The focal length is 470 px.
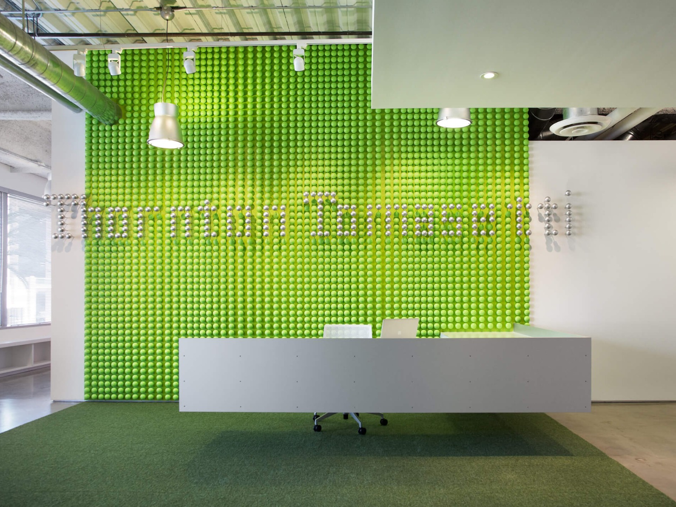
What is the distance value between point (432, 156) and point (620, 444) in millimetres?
3762

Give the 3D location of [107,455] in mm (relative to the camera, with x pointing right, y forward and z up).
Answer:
(-1988, 4121, -1744)

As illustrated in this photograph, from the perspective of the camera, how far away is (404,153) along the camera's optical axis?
6.14 metres

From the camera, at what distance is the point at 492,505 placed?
3.20m

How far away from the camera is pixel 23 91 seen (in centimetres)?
683

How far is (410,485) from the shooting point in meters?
3.52

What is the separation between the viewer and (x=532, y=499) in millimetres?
3283

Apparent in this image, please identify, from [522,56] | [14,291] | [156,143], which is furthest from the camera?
[14,291]

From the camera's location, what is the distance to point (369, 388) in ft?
13.8

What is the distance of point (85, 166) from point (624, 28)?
20.2 ft

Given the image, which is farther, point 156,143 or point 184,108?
point 184,108

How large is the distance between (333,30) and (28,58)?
11.4 ft

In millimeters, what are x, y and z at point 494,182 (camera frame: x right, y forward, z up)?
(1999, 6055, 911)

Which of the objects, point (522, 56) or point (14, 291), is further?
point (14, 291)

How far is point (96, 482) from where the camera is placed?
3.56 meters

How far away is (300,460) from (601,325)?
423 centimetres

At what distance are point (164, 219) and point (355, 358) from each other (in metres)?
3.46

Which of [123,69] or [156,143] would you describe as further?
[123,69]

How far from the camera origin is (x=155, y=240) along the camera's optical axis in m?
6.23

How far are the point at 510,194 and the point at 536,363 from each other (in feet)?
8.47

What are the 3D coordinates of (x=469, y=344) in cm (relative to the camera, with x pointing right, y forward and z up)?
(117, 421, -81)

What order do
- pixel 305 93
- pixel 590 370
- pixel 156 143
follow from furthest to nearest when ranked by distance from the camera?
pixel 305 93 > pixel 156 143 > pixel 590 370

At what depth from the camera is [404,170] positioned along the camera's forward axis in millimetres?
6123
